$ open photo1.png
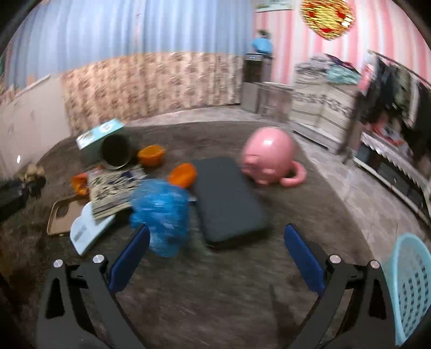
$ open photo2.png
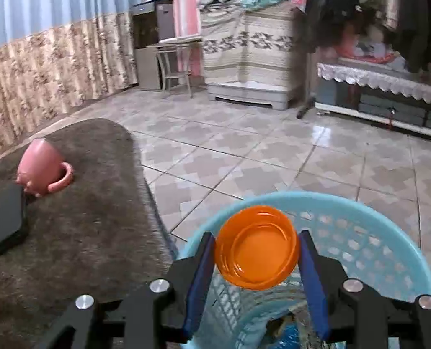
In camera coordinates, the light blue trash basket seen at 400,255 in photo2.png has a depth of 21 cm.
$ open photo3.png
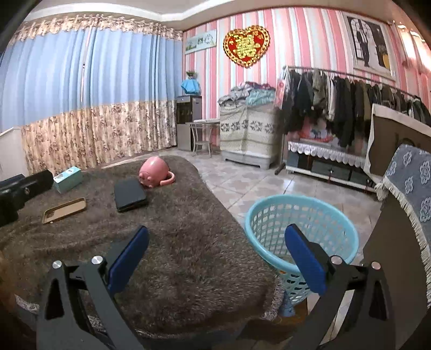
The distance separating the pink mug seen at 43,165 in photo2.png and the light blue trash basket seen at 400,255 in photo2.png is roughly 48 cm.
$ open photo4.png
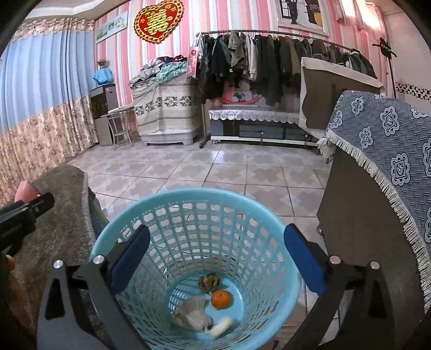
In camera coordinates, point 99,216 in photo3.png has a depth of 30 cm.
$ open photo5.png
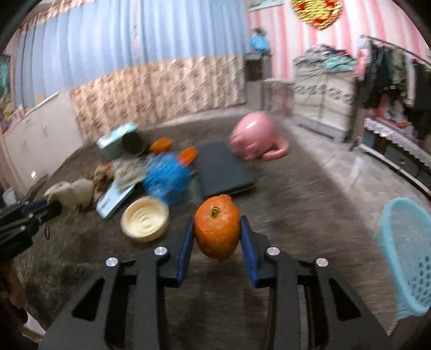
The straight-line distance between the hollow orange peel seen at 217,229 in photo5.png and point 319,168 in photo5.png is 25 cm.
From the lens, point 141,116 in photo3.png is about 246 cm away.
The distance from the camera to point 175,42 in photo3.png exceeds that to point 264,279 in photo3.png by 224 cm.
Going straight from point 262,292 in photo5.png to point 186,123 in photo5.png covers 45 cm.
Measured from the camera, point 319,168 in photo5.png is 26 cm away.
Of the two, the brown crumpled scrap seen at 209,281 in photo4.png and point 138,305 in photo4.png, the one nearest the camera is point 138,305 in photo4.png.
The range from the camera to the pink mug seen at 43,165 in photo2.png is 32 cm.
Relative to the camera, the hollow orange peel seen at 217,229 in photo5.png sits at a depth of 10 cm.
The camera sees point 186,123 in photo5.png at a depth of 46 cm.
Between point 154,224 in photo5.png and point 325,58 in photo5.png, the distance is 211 cm.
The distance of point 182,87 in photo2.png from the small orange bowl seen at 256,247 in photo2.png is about 273 cm.
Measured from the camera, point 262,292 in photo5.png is 12 cm away.
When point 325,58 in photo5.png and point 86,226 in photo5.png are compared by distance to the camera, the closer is point 86,226 in photo5.png.
